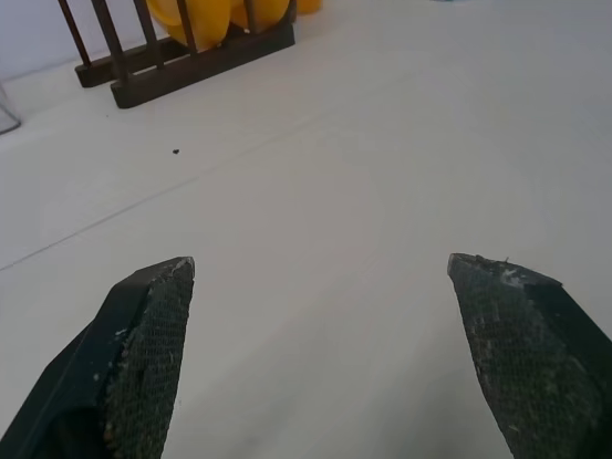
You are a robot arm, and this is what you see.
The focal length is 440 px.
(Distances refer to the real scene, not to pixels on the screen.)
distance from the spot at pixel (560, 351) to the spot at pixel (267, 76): 37.8 centimeters
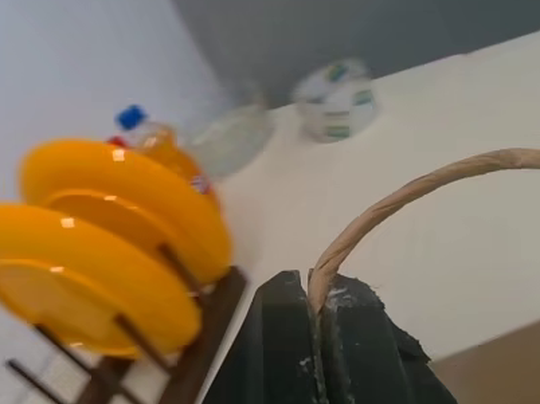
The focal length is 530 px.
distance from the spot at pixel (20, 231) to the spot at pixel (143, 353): 15.0 centimeters
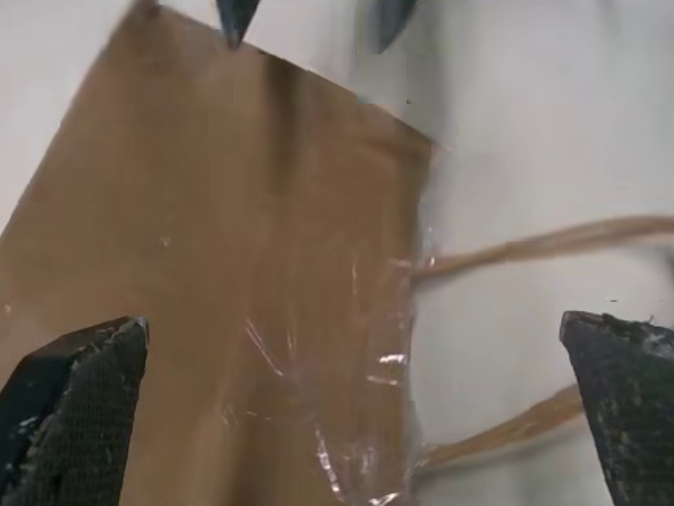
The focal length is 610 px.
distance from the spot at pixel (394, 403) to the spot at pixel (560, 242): 7.9 centimeters
